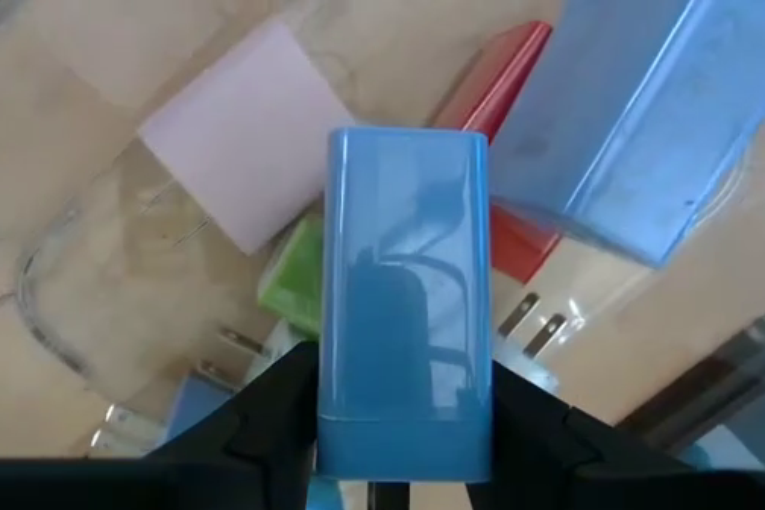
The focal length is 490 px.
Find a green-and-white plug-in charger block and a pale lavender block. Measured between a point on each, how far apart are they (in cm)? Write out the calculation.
Green-and-white plug-in charger block: pixel (289, 290), depth: about 13.5 cm
Pale lavender block: pixel (234, 135), depth: about 11.9 cm
Gap in the image plane: about 4.0 cm
Depth gap = 13.5 - 11.9 = 1.6 cm
Straight-line distance = sqrt(gap in the image plane^2 + depth gap^2) = sqrt(4.0^2 + 1.6^2) = 4.3 cm
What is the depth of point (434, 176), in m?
0.081
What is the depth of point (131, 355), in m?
0.163
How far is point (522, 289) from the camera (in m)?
0.176
